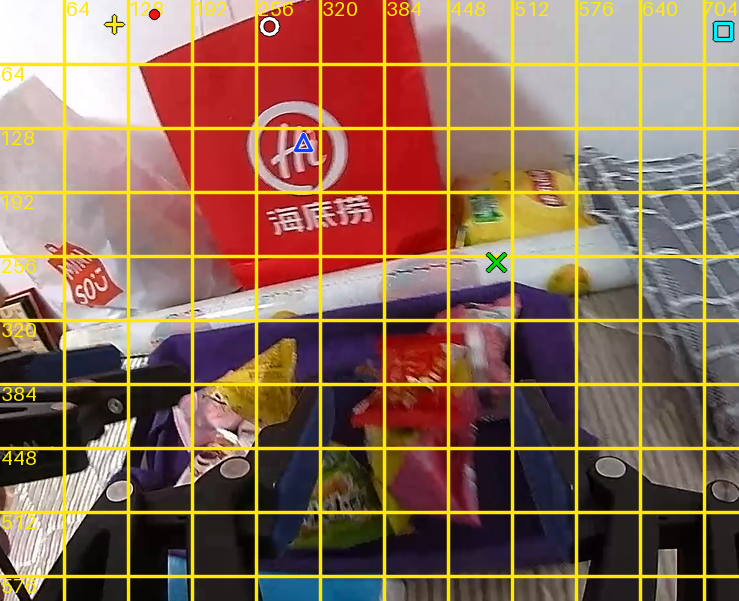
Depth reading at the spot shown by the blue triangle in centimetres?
Around 31 centimetres
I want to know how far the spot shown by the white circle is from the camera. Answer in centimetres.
Around 24 centimetres
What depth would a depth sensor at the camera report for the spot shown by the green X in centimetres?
Around 32 centimetres
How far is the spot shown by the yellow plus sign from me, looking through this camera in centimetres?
Around 33 centimetres
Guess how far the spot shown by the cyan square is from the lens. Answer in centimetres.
Around 27 centimetres
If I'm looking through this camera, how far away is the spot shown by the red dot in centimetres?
Around 33 centimetres
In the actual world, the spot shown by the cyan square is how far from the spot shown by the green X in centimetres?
Around 43 centimetres
